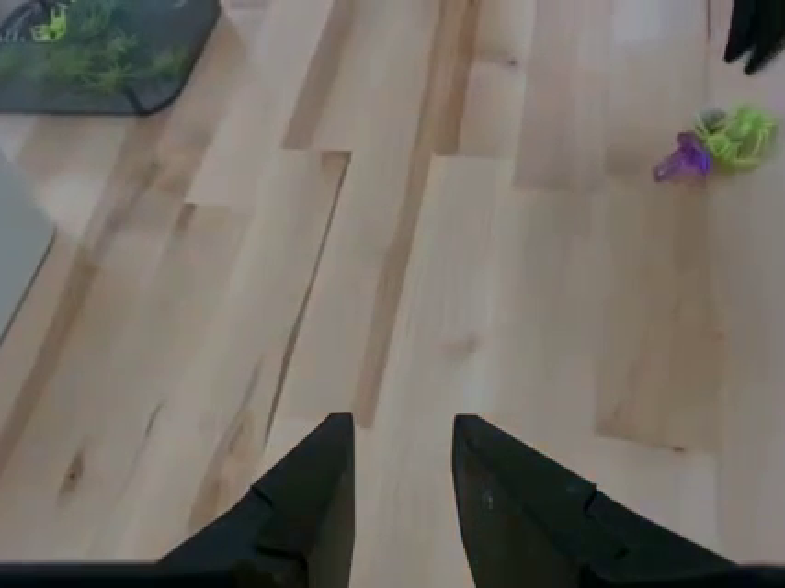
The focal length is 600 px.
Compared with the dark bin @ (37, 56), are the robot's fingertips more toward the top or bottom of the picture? Bottom
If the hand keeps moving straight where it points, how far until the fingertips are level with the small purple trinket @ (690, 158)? About 20.0 cm
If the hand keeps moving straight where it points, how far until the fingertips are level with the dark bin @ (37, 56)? About 28.8 cm
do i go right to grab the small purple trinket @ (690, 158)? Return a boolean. True
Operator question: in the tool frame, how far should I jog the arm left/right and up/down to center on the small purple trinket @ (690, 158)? Right by 15.2 cm, then up by 3.9 cm
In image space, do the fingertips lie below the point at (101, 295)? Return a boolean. True
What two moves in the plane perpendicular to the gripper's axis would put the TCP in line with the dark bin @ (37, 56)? Left by 19.7 cm, then up by 9.2 cm
